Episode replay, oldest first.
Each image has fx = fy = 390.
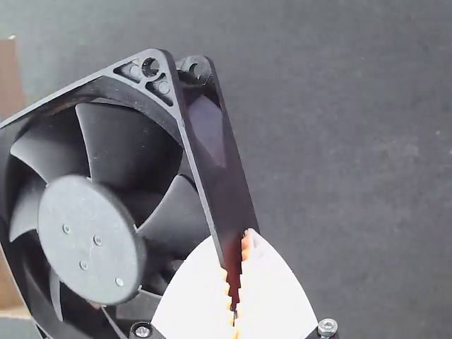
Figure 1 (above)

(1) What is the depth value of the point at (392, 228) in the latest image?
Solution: 11.4 inches.
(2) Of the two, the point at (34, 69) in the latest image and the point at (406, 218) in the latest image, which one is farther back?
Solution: The point at (34, 69) in the latest image.
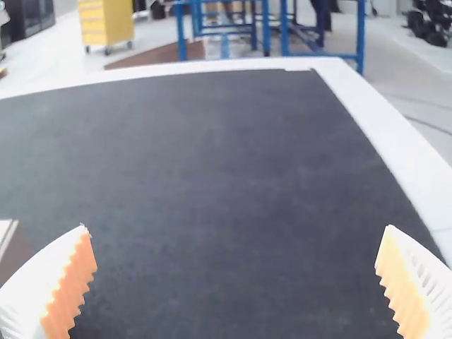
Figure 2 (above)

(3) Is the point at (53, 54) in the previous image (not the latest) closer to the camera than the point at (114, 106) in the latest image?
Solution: Yes.
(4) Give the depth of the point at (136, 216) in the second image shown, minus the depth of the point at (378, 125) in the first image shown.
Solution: 5.9 inches.
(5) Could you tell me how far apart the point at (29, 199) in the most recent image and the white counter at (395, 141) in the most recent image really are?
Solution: 22.9 inches.
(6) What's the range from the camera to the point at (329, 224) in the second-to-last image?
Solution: 12.0 inches.
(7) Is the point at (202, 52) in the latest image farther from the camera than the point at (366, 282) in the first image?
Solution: Yes.
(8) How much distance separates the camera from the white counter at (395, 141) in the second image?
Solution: 23.7 inches.
